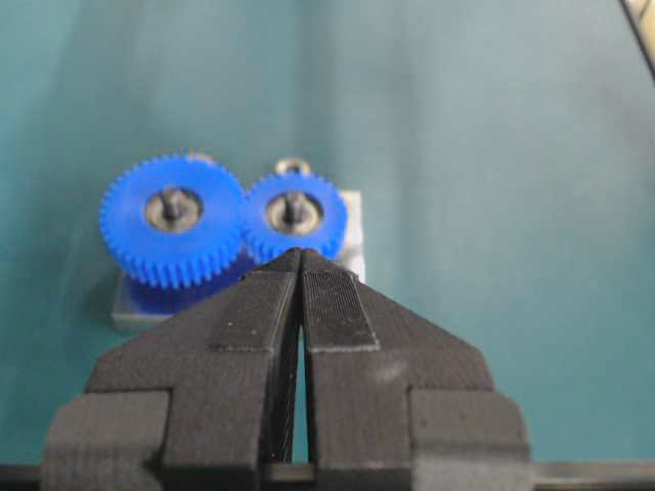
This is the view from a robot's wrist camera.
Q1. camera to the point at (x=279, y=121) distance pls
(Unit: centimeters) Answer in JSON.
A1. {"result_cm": 51}

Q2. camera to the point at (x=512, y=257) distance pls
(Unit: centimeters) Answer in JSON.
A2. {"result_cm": 44}

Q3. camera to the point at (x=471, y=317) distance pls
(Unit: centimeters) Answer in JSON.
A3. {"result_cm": 41}

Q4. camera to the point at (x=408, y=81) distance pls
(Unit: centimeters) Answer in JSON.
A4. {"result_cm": 54}

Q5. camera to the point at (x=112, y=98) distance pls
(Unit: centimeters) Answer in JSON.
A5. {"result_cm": 52}

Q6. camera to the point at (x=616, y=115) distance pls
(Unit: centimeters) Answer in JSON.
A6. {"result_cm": 53}

